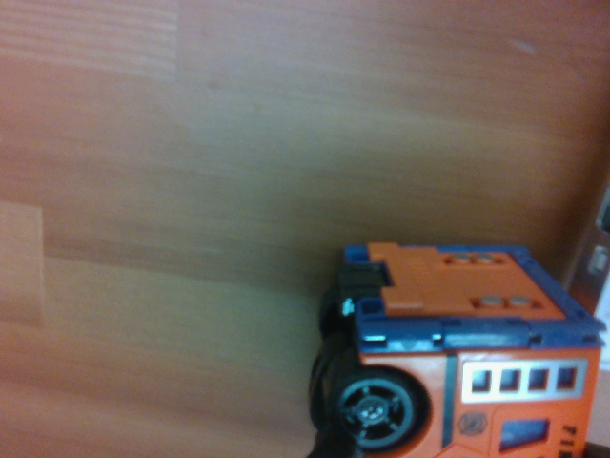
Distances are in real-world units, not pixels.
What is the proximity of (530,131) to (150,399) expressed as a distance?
0.149m

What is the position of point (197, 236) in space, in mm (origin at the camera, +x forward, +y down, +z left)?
(181, 2, 33)

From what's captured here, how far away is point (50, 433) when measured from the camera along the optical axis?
20.9cm

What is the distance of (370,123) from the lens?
0.165 m

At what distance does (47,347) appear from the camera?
0.198 metres

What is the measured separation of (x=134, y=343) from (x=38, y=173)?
62mm

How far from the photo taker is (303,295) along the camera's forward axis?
0.181 metres

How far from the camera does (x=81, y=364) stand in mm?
198

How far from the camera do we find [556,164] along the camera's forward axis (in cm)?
16.1

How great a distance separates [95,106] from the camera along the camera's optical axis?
170 mm

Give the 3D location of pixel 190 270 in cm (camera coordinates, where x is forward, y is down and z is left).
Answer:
(18.4, 1.3, 3.7)

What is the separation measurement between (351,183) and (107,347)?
9.9cm

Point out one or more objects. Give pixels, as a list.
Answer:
- toy car (458, 364)

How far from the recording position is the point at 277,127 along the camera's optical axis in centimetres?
16.7

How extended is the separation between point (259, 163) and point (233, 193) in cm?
1.2
